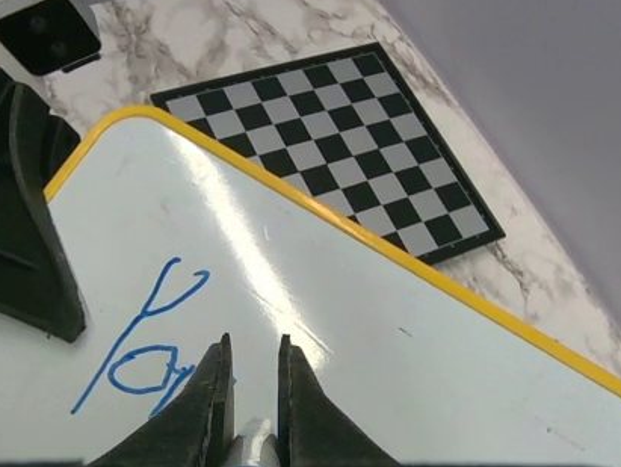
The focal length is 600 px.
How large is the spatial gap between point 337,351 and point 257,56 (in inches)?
24.91

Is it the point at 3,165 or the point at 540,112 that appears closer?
the point at 3,165

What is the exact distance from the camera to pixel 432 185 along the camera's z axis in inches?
28.13

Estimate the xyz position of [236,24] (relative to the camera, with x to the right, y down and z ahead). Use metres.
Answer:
(-0.101, -0.280, 0.817)

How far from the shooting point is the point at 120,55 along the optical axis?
754 millimetres

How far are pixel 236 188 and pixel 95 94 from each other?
0.52 meters

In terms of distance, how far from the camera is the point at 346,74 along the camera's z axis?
0.78 metres

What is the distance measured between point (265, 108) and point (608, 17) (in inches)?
14.58

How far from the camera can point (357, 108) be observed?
0.75m

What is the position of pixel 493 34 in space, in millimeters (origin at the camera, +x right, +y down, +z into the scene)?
(219, -238, 740)

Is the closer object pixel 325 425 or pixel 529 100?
pixel 325 425

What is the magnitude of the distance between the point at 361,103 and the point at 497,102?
17.0 cm

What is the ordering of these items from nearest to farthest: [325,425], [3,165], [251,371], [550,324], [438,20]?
[325,425] < [251,371] < [3,165] < [550,324] < [438,20]

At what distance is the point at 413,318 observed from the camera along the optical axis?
23.2cm

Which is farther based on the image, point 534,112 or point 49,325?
point 534,112

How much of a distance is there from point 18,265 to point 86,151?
0.06 meters

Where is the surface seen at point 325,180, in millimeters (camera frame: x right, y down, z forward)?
(16, -60, 688)

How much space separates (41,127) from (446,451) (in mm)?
232

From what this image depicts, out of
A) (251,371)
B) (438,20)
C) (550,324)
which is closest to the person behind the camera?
(251,371)

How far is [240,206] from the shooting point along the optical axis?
267mm

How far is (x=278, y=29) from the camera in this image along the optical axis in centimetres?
82.7

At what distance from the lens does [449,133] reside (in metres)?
0.79

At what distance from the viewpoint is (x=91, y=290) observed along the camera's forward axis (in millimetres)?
256
